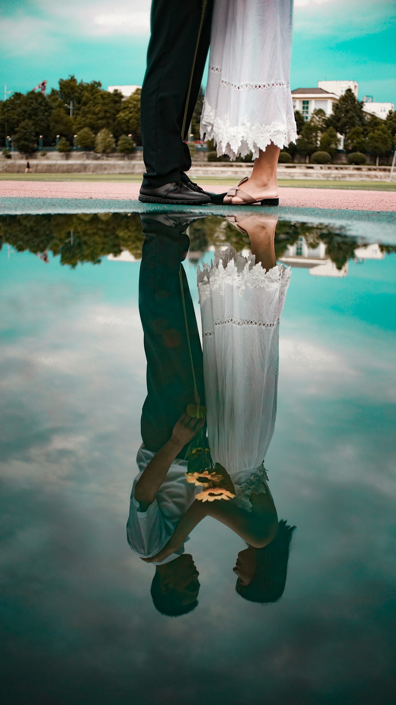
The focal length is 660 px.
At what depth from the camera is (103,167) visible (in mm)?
21125

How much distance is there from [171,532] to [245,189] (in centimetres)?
227

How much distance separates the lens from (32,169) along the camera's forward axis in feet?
82.3

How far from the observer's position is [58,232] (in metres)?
1.69

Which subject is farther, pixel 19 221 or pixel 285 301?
pixel 19 221

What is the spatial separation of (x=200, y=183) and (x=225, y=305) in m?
5.35

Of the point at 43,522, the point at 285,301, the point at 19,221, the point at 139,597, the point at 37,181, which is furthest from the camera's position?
the point at 37,181

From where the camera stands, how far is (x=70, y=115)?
130 ft

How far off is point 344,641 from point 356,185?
6.50 meters

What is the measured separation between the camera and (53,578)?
0.28 m

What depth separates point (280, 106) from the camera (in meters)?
2.30

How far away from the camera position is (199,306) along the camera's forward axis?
2.81 feet

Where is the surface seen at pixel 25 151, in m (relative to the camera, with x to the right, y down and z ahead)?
(-8.40, -9.81, 32.09)

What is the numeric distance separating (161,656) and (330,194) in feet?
12.0

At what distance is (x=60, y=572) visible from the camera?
0.29 metres

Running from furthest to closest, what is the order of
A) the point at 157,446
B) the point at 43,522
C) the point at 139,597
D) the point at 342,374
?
the point at 342,374 > the point at 157,446 > the point at 43,522 > the point at 139,597

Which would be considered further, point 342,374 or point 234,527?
point 342,374

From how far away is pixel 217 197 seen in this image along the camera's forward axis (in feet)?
8.34

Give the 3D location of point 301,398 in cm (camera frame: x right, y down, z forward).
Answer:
(8, 4, 52)

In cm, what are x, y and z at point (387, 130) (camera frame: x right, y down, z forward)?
(829, -975, 2889)

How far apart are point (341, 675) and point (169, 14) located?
2272mm

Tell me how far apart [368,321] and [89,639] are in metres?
0.64
